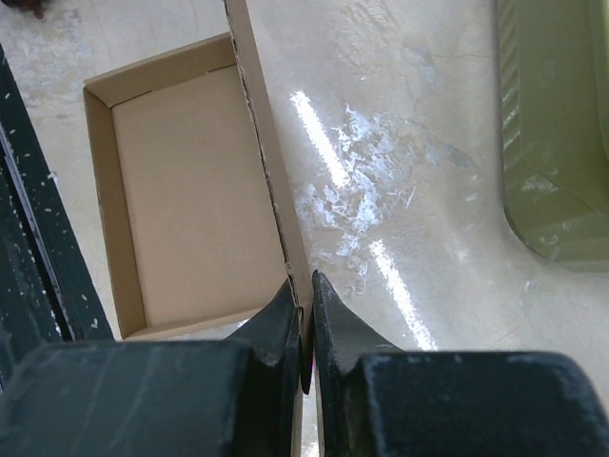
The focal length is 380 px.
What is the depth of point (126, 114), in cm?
30.4
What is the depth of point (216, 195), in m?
0.290
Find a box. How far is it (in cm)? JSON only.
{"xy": [202, 232], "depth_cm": 28.7}
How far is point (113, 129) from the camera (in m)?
0.302
